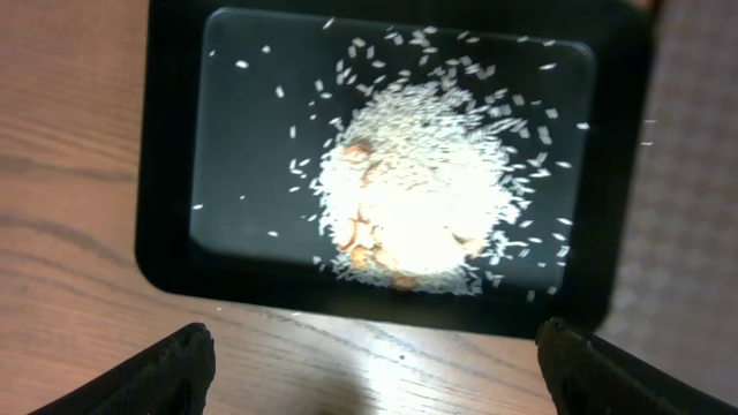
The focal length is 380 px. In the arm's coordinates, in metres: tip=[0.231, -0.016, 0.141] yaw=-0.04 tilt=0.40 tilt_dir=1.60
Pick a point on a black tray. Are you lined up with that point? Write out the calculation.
Black tray: at (219, 149)
Going straight down, the gripper lands at: (376, 246)
Offset right in the picture ≈ -0.105 m
Offset up in the picture ≈ 0.063 m
Picture right, in the arm's axes = (cos(yaw), sin(yaw)) = (cos(-0.04), sin(-0.04)) = (0.999, -0.040)
Picture up, in the arm's axes = (-sin(yaw), cos(yaw)) = (0.040, 0.999)
Move = offset right × picture right + offset up × picture up = -0.105 × (0.999, -0.040) + 0.063 × (0.040, 0.999) = (-0.102, 0.067) m
New position = tip + move = (0.231, -0.016) + (-0.102, 0.067) = (0.129, 0.051) m
Distance to move = √((-0.102)² + 0.067²) = 0.122 m
Lined up (within 0.02 m)? 0.122 ≥ 0.02, so no
